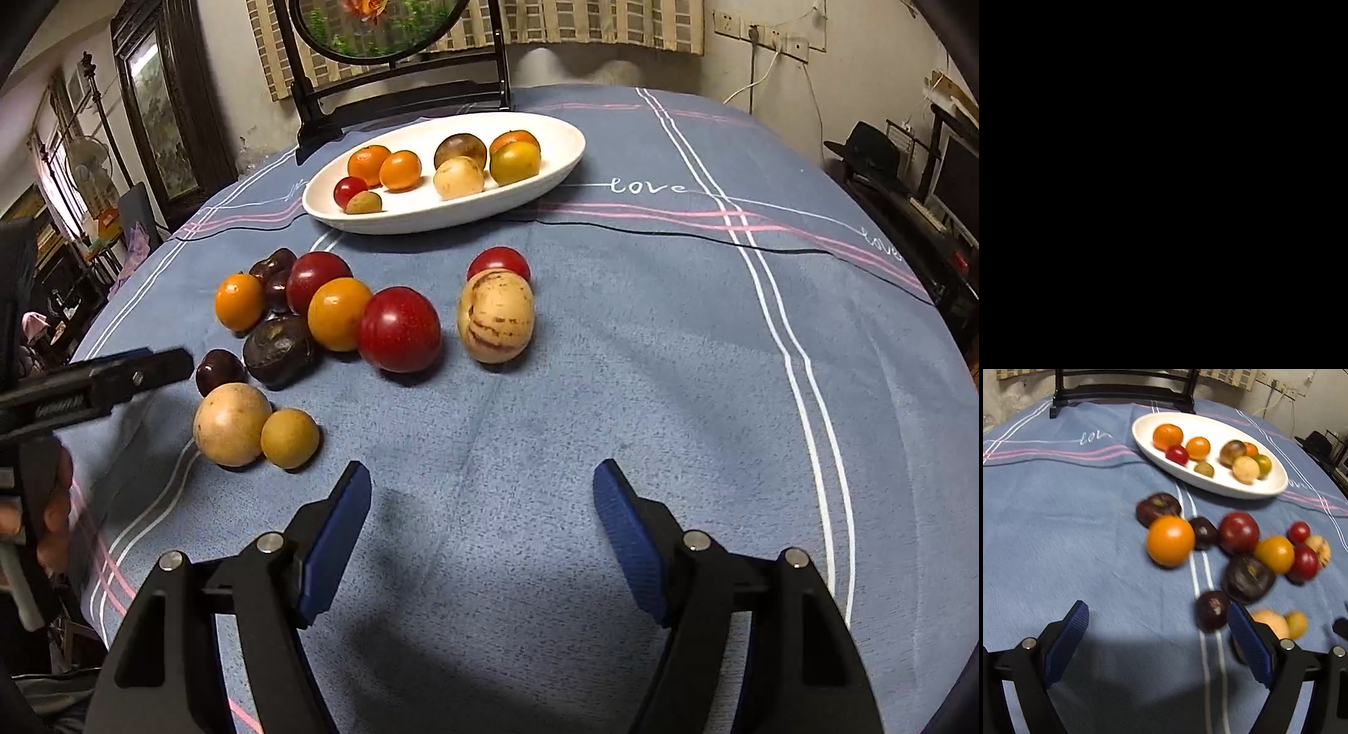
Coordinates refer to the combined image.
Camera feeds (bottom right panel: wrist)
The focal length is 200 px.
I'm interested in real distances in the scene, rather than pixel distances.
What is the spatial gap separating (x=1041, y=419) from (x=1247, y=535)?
0.459 metres

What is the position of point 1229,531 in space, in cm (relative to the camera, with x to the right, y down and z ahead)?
(5.6, -1.8, 17.2)

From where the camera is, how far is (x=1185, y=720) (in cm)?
9.8

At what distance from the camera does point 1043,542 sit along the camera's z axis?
0.154 metres

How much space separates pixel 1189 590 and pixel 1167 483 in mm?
126

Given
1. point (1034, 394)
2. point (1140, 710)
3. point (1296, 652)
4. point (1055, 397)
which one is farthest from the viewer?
point (1034, 394)

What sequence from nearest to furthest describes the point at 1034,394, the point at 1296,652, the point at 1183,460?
1. the point at 1296,652
2. the point at 1183,460
3. the point at 1034,394

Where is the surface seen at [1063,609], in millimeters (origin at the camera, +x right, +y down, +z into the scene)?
(-72, 42, 127)

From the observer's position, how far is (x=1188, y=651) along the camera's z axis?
129 mm

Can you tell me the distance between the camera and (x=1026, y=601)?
0.122 meters

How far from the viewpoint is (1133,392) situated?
396 millimetres

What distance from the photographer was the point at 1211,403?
0.553 metres

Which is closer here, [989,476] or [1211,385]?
[989,476]

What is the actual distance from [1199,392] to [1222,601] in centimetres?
121.2

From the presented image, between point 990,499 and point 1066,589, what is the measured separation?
0.159 meters

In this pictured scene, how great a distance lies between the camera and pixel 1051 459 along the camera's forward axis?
221mm

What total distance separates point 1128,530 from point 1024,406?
4.265 feet

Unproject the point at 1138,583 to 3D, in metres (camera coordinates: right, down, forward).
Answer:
(-0.020, 0.025, 0.153)

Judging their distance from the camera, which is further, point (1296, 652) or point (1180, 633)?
point (1180, 633)

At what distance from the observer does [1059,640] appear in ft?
0.237

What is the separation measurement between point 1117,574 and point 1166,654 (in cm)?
7.0

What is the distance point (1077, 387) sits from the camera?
0.347 metres

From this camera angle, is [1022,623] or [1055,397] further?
[1055,397]
